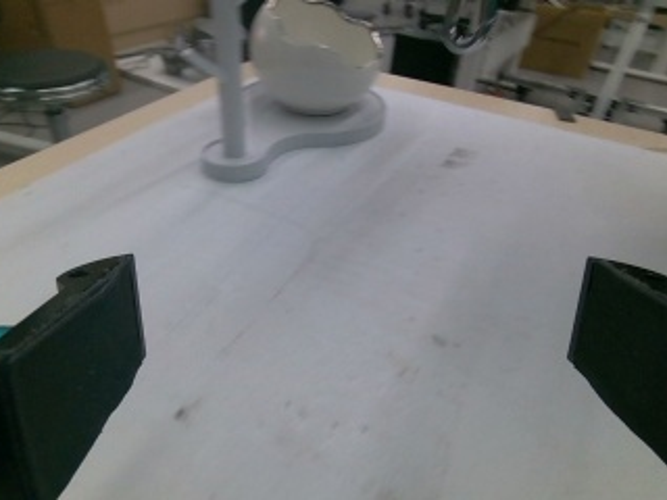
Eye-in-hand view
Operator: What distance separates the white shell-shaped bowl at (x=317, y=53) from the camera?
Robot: 0.404 metres
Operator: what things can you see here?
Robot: white table, cracked-egg-shaped bowl, grey stand, round stool, dark gripper fingers
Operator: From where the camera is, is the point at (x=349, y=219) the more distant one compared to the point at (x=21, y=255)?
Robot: yes
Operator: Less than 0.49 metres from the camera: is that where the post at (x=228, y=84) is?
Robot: yes
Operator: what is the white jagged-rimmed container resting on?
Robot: the curved grey base
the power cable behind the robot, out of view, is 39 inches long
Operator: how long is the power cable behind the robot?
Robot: 39 inches
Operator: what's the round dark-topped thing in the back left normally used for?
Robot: sitting on
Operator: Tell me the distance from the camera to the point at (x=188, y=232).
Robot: 0.322 metres
